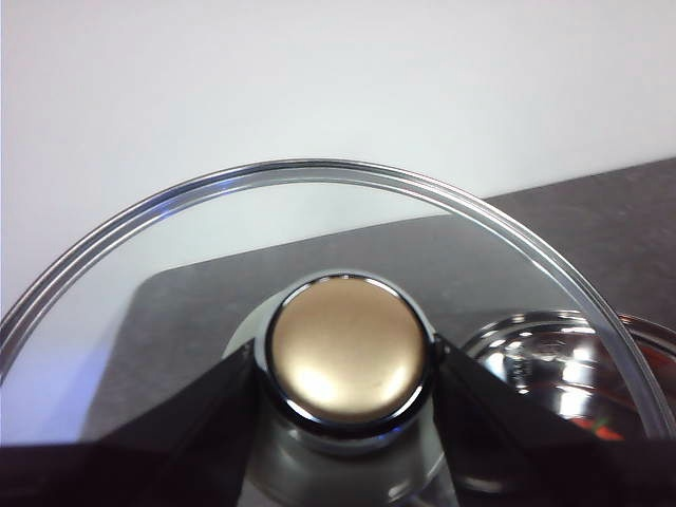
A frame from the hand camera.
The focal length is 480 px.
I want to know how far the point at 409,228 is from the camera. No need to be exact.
867 millimeters.
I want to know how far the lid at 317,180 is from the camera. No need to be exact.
206 millimeters.
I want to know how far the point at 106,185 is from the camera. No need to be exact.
782 millimeters.
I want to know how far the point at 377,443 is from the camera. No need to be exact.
103 millimeters.
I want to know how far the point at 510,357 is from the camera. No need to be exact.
451 millimeters.
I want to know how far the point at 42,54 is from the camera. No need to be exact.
667 millimeters.
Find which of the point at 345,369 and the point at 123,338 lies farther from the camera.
The point at 123,338.
